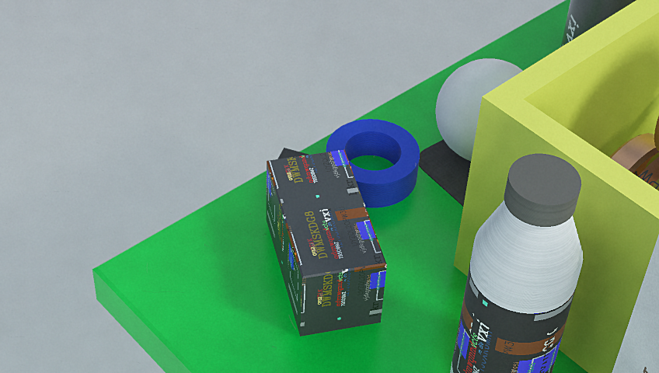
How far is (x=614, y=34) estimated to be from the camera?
2.030 ft

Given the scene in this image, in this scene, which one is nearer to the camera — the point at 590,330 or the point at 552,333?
the point at 552,333

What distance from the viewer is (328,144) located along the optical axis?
0.703 m

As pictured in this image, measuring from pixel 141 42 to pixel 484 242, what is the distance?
126.7cm

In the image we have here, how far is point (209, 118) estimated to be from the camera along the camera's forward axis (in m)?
1.631

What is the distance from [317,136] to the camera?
1.615m

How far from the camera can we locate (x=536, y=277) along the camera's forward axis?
1.715ft

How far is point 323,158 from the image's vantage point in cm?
65.5

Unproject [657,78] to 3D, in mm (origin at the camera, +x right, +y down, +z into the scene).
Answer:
(180, -59, 682)

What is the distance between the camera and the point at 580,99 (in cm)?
62.6

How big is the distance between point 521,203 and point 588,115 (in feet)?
0.513

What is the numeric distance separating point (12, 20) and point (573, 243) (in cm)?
137.5

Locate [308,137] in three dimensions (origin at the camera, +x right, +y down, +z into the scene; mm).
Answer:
(-27, -63, 1613)

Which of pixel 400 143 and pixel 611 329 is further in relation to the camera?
pixel 400 143

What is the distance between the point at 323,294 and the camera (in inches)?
23.99

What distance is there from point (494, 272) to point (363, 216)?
0.113m

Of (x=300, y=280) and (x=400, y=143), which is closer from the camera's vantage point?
(x=300, y=280)
